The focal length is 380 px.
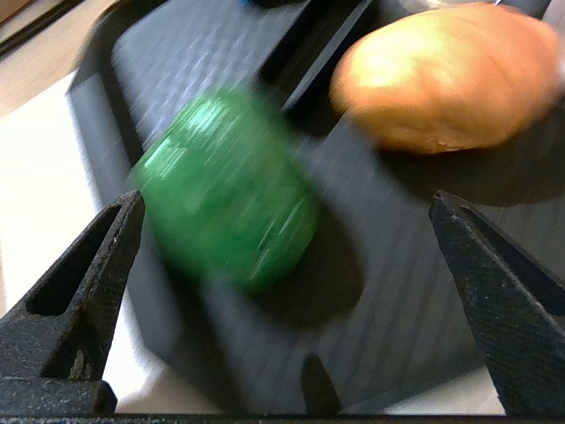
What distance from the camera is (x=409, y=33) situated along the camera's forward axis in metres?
0.169

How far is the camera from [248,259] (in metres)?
0.168

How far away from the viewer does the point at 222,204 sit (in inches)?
6.47

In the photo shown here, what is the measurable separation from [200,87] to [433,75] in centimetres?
14.8

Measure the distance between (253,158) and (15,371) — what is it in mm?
126

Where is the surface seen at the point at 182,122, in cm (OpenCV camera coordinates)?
(-4.8, -4.3, 17.7)

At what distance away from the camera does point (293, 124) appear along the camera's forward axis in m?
0.223

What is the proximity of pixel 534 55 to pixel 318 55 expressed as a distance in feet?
0.371

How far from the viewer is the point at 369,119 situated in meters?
0.183

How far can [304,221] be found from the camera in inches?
6.96

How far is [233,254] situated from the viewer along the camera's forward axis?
16.7cm

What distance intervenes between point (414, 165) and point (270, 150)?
0.266 feet

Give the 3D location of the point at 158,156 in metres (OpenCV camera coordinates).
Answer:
(-0.058, -0.026, 0.173)

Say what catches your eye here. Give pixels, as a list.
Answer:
- dark ribbed tray [409, 329]

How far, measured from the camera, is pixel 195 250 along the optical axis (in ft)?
0.553
